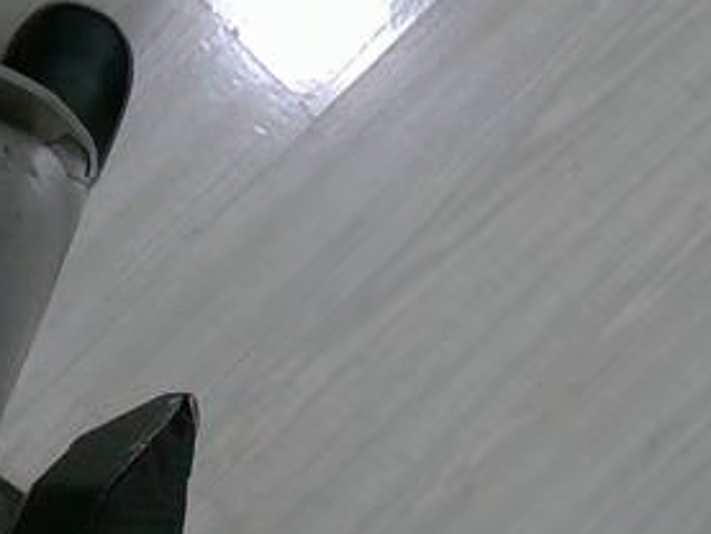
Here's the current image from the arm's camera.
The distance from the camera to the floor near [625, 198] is 0.655 m.
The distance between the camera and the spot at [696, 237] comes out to 0.668 m.
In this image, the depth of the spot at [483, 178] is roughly 0.639 m.
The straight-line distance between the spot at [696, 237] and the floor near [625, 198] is 0.058 m.
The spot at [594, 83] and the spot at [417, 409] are 0.234 m apart.
